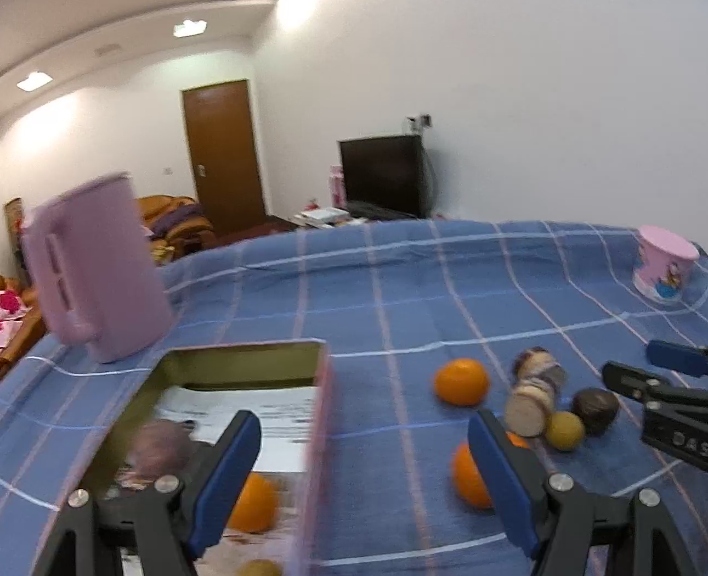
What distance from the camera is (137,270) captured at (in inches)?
13.65

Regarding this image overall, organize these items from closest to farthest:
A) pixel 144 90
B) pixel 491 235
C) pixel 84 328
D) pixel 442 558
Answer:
pixel 442 558, pixel 84 328, pixel 491 235, pixel 144 90

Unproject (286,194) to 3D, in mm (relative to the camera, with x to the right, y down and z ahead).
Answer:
(-789, -1112, 3791)

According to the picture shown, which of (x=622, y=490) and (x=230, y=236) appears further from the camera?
(x=230, y=236)

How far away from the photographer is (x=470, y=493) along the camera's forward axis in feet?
0.468

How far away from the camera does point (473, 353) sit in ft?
0.914

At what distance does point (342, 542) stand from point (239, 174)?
4.540m

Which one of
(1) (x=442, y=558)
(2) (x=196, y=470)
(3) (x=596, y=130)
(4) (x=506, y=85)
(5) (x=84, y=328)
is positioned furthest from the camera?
(4) (x=506, y=85)

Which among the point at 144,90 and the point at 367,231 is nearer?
the point at 367,231

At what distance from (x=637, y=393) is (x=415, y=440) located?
0.473 ft

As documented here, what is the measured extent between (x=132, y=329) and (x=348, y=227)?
0.312m

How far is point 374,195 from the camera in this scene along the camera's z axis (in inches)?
77.13

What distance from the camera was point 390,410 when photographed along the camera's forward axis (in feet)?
0.748

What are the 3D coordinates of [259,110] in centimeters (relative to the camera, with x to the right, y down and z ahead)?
(-124.2, -236.2, 386.4)

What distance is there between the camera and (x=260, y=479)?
154 mm

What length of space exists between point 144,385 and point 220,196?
4.327 metres

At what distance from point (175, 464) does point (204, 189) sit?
437.5cm

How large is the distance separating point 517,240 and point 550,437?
308 millimetres

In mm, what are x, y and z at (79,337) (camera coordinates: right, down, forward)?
(-306, 43, 278)

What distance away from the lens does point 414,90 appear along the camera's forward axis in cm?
157.8

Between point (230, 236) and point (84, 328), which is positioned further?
point (230, 236)

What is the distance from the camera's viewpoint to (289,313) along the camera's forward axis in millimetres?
382

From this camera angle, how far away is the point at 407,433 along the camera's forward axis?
20.7cm
